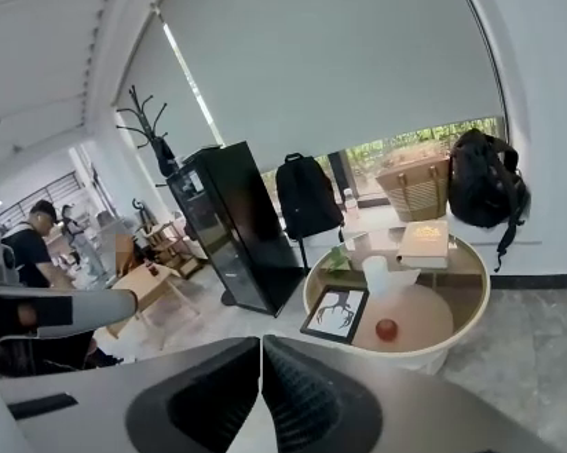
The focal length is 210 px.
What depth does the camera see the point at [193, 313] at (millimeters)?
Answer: I'd say 1741 mm.
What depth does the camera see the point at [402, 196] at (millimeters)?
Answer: I'd say 1012 mm.
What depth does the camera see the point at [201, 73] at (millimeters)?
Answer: I'd say 1390 mm.
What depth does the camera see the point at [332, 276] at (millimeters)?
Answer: I'd say 829 mm.
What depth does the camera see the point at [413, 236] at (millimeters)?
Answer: I'd say 768 mm.
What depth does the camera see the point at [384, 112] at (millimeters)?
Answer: I'd say 1009 mm.
